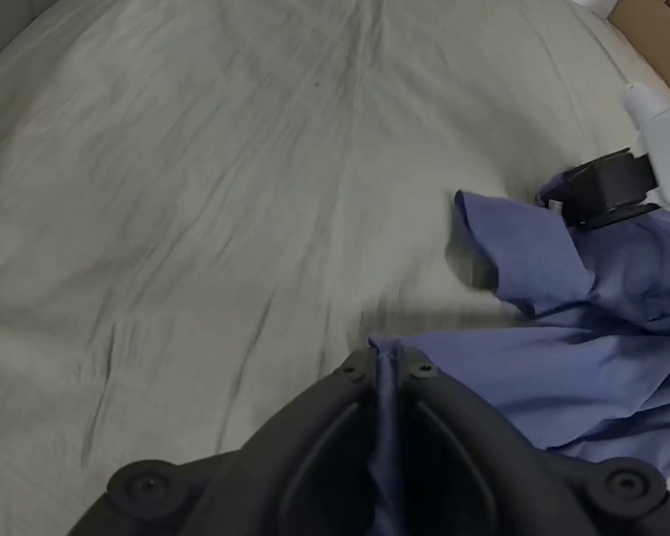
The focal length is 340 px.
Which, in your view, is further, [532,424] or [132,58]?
[132,58]

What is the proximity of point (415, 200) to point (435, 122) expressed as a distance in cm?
9.0

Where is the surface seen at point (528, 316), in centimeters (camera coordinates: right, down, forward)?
(12.5, 3.6, 19.5)

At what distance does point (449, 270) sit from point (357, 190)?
0.081m

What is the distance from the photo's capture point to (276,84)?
0.256 meters

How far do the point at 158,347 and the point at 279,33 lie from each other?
0.311m

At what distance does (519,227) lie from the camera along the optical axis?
18.8cm

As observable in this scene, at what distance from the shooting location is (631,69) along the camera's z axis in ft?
1.475

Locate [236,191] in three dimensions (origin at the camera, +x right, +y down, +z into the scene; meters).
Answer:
(-0.065, -0.047, 0.210)

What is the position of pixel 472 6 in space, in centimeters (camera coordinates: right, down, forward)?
(21.6, -42.7, 40.2)

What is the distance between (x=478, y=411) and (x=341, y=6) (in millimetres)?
445

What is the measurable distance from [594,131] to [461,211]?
267mm

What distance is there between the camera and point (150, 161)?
0.211 m

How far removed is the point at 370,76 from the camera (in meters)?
0.275

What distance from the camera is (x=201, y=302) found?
18.0 cm

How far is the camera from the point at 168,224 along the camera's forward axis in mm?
195

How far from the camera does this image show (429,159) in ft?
0.786

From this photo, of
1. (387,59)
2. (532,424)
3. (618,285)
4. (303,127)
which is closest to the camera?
(532,424)

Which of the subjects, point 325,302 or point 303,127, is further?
point 303,127

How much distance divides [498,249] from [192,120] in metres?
0.238

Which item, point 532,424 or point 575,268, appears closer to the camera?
point 532,424

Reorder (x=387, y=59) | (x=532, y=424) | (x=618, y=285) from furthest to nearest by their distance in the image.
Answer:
(x=387, y=59)
(x=618, y=285)
(x=532, y=424)

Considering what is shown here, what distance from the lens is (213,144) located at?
223mm
